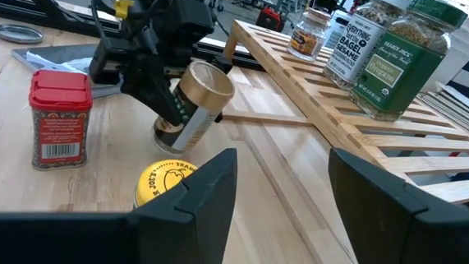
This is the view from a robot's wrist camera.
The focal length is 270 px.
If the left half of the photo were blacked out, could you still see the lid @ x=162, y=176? No
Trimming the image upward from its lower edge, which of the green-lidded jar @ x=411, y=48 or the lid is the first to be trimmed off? The lid
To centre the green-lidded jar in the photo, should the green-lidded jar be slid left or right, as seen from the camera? Left
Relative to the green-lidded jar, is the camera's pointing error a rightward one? No
